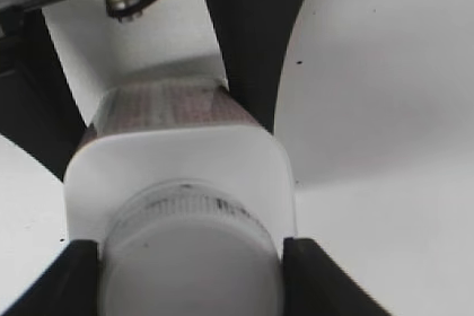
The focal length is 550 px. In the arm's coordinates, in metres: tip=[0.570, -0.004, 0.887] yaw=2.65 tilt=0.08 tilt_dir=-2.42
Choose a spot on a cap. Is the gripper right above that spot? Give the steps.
Cap: at (190, 304)
Where the gripper would land: (192, 281)
Offset right in the image ≈ -0.001 m
Offset up in the image ≈ 0.002 m
Image right, in the arm's axes = (cos(yaw), sin(yaw)) = (cos(2.65), sin(2.65)) = (-0.882, 0.472)
Image up, in the arm's axes = (-sin(yaw), cos(yaw)) = (-0.472, -0.882)
Move = offset right × image right + offset up × image up = -0.001 × (-0.882, 0.472) + 0.002 × (-0.472, -0.882) = (0.000, -0.002) m
Goal = tip + move = (0.570, -0.004) + (0.000, -0.002) = (0.570, -0.006) m
Distance to move = √(0.000² + (-0.002)²) = 0.002 m
Lined up (within 0.02 m)? 0.002 < 0.02, so yes
